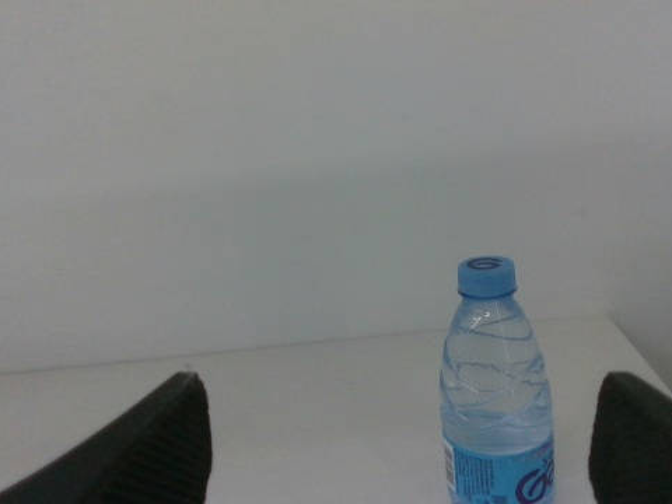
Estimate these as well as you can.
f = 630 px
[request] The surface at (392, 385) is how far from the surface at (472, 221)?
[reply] 181 millimetres
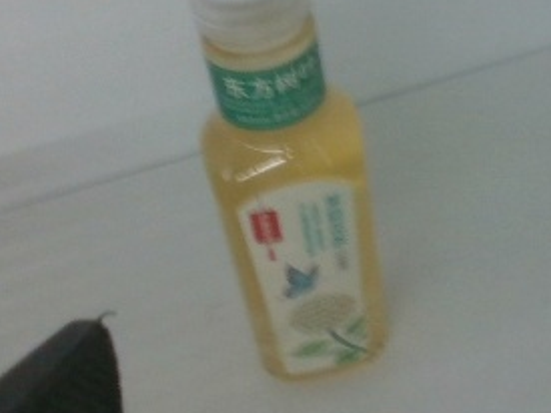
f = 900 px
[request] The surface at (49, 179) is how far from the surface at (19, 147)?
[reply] 29 millimetres
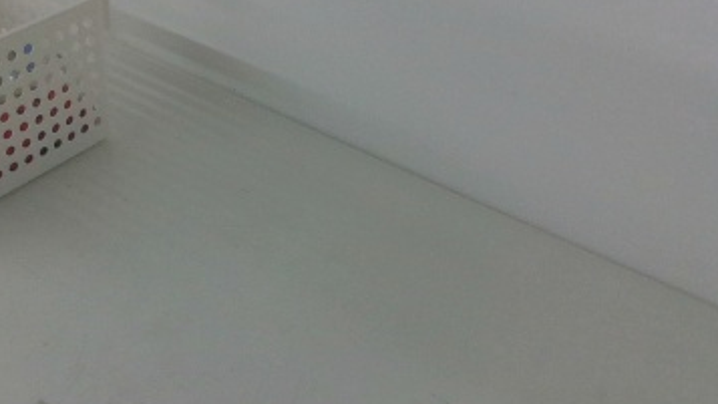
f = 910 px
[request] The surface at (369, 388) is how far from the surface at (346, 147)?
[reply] 299 millimetres
